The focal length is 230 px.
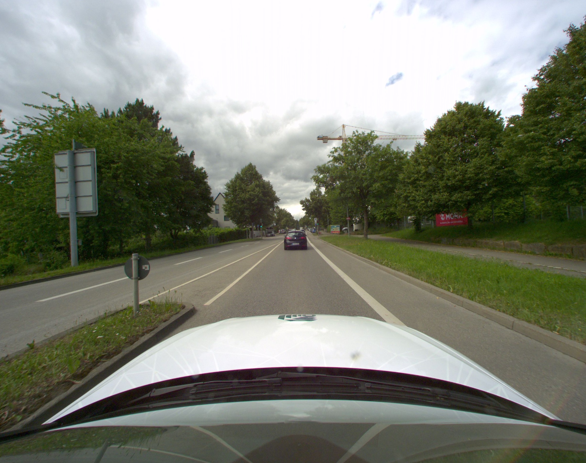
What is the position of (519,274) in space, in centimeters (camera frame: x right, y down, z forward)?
(534, 101, 543)

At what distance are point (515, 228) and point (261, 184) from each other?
31112mm

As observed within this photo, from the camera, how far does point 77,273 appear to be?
413 inches

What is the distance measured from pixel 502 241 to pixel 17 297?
21928mm

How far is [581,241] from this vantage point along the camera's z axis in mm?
10586

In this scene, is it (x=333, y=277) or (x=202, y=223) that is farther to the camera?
(x=202, y=223)

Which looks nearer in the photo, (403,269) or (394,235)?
(403,269)

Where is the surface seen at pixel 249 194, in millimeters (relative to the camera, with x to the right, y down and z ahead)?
(-6759, -5718, 35505)

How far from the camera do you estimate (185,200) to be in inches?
1030

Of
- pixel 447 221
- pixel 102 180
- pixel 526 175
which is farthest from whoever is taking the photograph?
pixel 447 221

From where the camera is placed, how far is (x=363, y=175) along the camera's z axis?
2106cm

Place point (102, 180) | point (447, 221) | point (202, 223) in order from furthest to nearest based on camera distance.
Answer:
point (202, 223), point (447, 221), point (102, 180)

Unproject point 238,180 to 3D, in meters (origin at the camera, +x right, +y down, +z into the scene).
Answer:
(-8.83, -8.14, 36.98)

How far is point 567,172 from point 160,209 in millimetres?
25109

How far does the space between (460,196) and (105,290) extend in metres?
19.0

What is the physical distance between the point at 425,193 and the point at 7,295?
21.7m

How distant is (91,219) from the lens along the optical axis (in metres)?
16.1

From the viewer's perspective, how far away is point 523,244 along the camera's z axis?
12781 mm

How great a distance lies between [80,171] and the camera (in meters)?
12.0

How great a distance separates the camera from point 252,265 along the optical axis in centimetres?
972

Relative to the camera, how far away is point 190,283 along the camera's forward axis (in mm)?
6612

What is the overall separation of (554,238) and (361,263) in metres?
10.9

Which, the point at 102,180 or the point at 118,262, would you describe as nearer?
the point at 118,262
